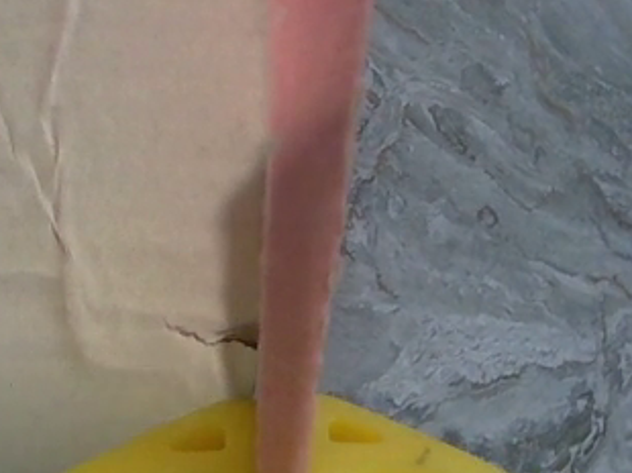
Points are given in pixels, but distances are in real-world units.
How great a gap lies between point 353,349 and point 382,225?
0.065m

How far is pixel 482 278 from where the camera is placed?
448 mm

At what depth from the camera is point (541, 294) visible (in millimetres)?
469

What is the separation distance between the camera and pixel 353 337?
1.325ft

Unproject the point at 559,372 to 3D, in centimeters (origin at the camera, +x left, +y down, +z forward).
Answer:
(-13.7, 7.5, 47.0)

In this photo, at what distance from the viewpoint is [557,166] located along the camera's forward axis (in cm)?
48.5

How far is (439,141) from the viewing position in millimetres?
442

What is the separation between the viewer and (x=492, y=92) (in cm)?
46.5

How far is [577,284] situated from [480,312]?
0.077m

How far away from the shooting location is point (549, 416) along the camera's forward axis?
0.463 metres

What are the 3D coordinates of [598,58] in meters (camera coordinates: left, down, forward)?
(-0.182, -0.115, 0.514)

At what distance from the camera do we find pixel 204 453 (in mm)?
80

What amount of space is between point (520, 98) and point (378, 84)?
103mm

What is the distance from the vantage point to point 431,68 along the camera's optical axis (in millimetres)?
444

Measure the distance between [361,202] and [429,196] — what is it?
0.044m

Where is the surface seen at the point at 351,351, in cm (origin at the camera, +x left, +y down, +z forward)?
(-1.7, 5.6, 40.2)

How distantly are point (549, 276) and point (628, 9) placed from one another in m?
0.201
